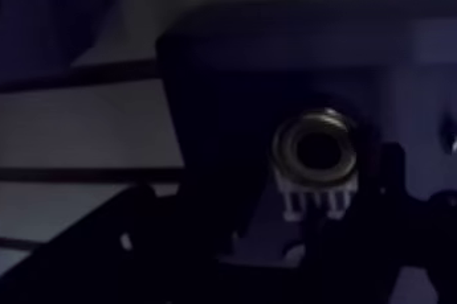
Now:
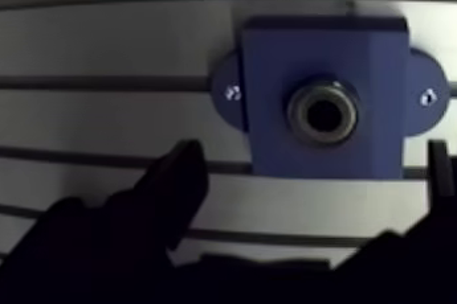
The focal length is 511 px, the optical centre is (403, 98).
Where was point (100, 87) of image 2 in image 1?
out of view
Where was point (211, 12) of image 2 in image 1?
out of view
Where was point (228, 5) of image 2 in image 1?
out of view
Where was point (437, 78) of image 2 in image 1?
out of view
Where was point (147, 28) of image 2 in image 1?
out of view
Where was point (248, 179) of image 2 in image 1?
out of view
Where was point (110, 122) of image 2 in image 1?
out of view
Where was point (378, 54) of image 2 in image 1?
out of view
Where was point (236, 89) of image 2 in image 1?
out of view
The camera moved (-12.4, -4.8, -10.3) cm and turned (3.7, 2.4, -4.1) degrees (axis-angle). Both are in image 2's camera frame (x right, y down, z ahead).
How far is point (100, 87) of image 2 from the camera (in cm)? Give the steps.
Match in image 1: out of view, so can't triangulate
Depth ≈ 24.9 cm
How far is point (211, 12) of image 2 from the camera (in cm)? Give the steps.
Match in image 1: out of view, so can't triangulate
Depth ≈ 23.4 cm
